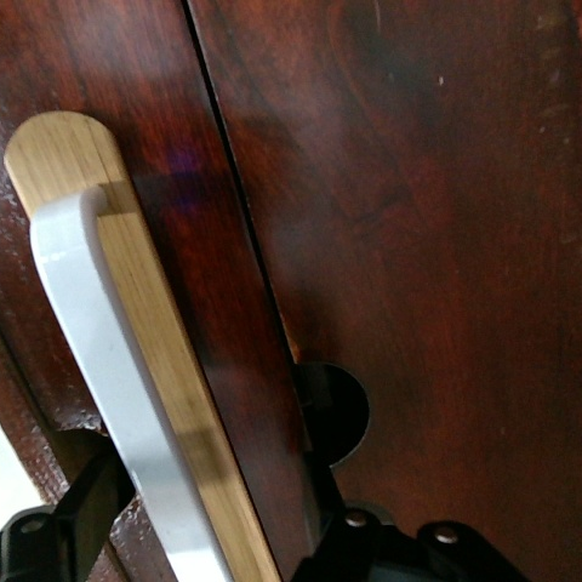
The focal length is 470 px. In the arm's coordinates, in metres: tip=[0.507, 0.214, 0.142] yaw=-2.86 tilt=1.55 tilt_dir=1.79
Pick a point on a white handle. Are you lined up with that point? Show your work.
White handle: at (107, 389)
Spot straight below the gripper: (202, 448)
Offset right in the picture ≈ -0.039 m
Offset up in the picture ≈ 0.048 m
Picture right, in the arm's axes = (cos(yaw), sin(yaw)) = (cos(-2.86), sin(-2.86)) = (-0.961, -0.278)
Picture up, in the arm's axes = (-sin(yaw), cos(yaw)) = (0.278, -0.961)
Move = offset right × picture right + offset up × picture up = -0.039 × (-0.961, -0.278) + 0.048 × (0.278, -0.961) = (0.051, -0.035) m
New position = tip + move = (0.507, 0.214) + (0.051, -0.035) = (0.558, 0.179) m
Distance to move = √(0.051² + (-0.035)²) = 0.062 m
Lined up (within 0.02 m)? 0.062 ≥ 0.02, so no
